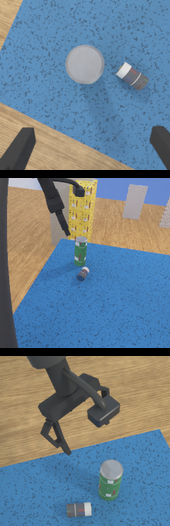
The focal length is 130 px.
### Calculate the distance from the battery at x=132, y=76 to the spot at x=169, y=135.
180 mm.

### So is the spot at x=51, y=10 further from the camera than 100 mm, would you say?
Yes.

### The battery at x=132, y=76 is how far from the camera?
273 mm.

